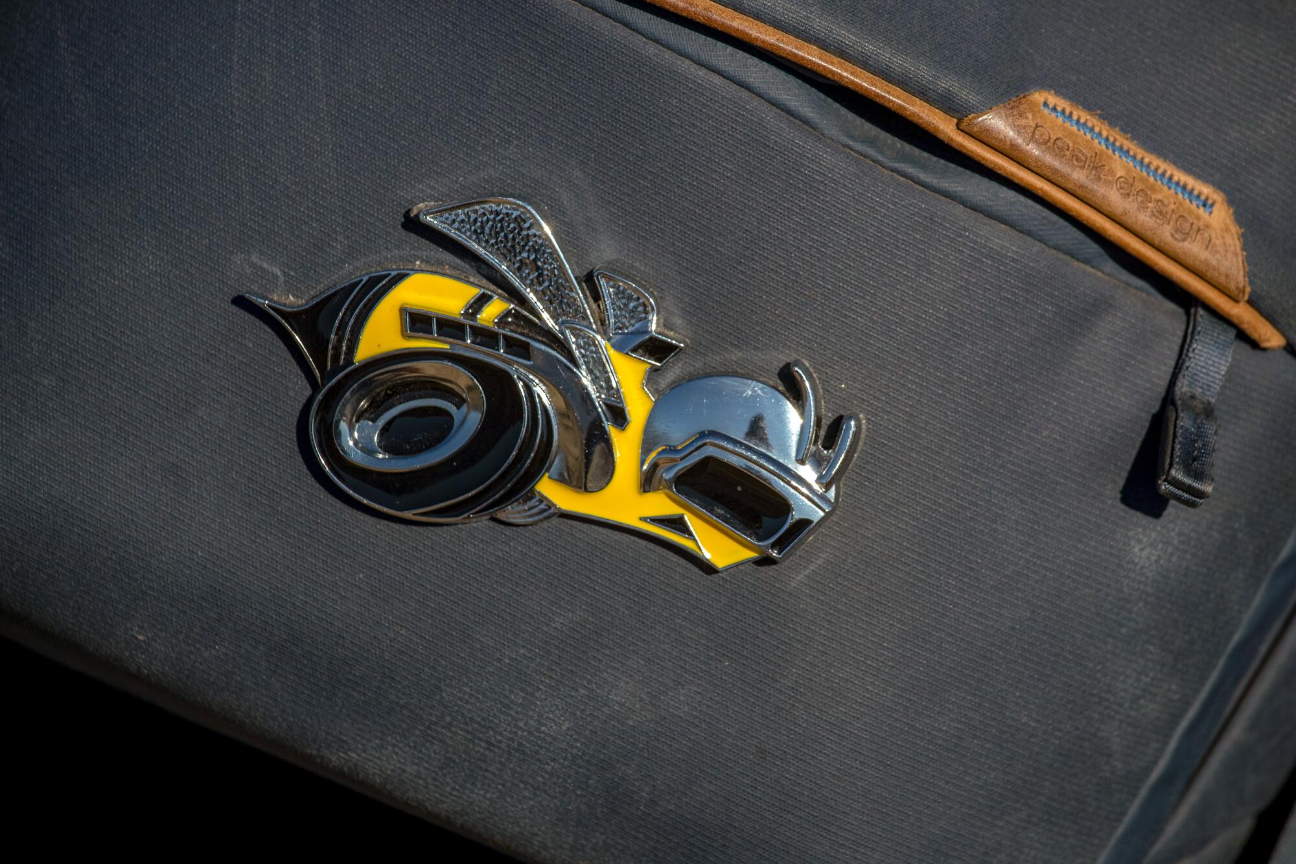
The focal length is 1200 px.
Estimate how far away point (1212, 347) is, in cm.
18.8
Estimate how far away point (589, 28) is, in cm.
17.5
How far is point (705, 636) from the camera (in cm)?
18.9
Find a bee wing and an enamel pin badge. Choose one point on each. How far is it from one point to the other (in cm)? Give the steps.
Bee wing: pixel (516, 255), depth ≈ 17.8 cm
Enamel pin badge: pixel (553, 401), depth ≈ 18.1 cm
Gap across the image ≈ 2.2 cm
Depth gap = 18.1 - 17.8 = 0.3 cm
Straight-line distance = √(gap across the image² + depth gap²) = √(2.2² + 0.3²) = 2.2 cm
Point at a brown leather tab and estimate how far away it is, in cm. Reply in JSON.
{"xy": [1120, 183], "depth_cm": 17.8}
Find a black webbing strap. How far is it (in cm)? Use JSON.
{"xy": [1193, 409], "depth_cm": 18.7}
